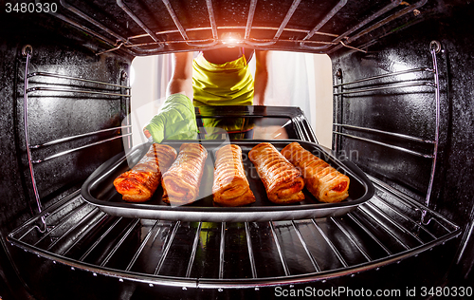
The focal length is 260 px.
[request] In the real world which is larger: the metal baking tray at pixel 206,208 or the bottom oven rack at pixel 236,242?
[reply] The bottom oven rack
